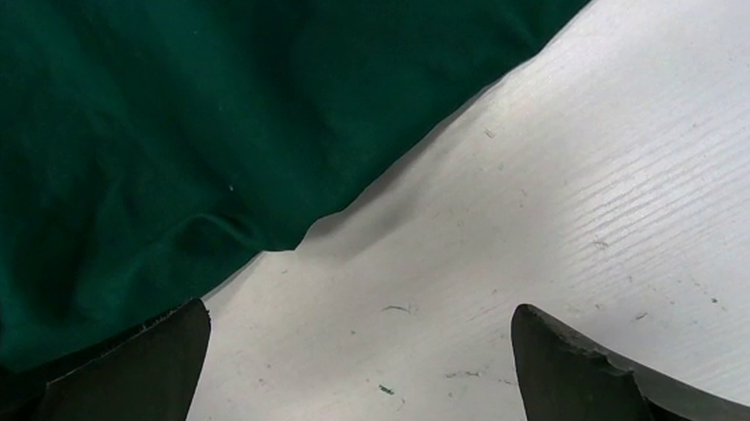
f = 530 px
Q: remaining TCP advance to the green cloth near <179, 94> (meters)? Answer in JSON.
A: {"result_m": 0.101}
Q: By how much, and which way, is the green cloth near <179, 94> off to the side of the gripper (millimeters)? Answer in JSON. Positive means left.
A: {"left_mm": 75}
